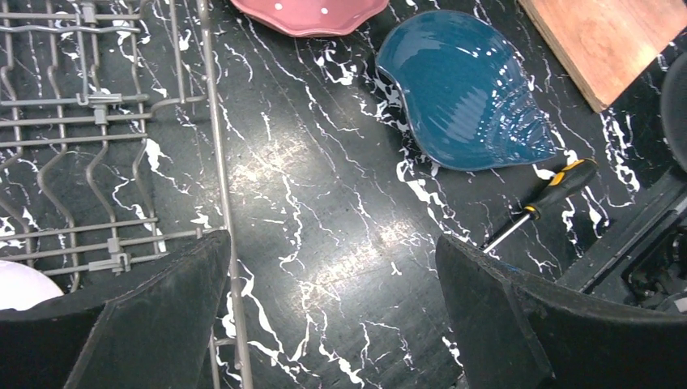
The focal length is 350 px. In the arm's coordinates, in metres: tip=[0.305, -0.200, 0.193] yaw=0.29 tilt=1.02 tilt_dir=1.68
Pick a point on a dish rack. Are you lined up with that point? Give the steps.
Dish rack: pixel (53, 115)
Spot straight below the gripper: (279, 238)
Error right in the image: about -0.181 m
Error up in the image: about 0.097 m
Image right, in the arm's axes = (cos(yaw), sin(yaw)) = (cos(0.29), sin(0.29)) = (0.958, 0.286)
Image up, in the arm's axes = (-sin(yaw), cos(yaw)) = (-0.286, 0.958)
Move = error right * image right + error up * image up = -0.181 * (0.958, 0.286) + 0.097 * (-0.286, 0.958) = (-0.201, 0.041) m
Target = tip + move = (0.305, -0.200) + (-0.201, 0.041) = (0.104, -0.159) m
Distance to move = sqrt((-0.201)^2 + 0.041^2) = 0.205 m
Lined up (within 0.02 m)? 0.205 >= 0.02, so no
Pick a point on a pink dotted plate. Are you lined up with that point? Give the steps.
Pink dotted plate: pixel (301, 18)
Spot straight below the gripper: (279, 238)
Error right in the image: about 0.015 m
Error up in the image: about 0.206 m
Image right, in the arm's axes = (cos(yaw), sin(yaw)) = (cos(0.29), sin(0.29)) = (0.958, 0.286)
Image up, in the arm's axes = (-sin(yaw), cos(yaw)) = (-0.286, 0.958)
Move = error right * image right + error up * image up = 0.015 * (0.958, 0.286) + 0.206 * (-0.286, 0.958) = (-0.045, 0.202) m
Target = tip + move = (0.305, -0.200) + (-0.045, 0.202) = (0.260, 0.002) m
Distance to move = sqrt((-0.045)^2 + 0.202^2) = 0.207 m
Lined up (within 0.02 m)? 0.207 >= 0.02, so no
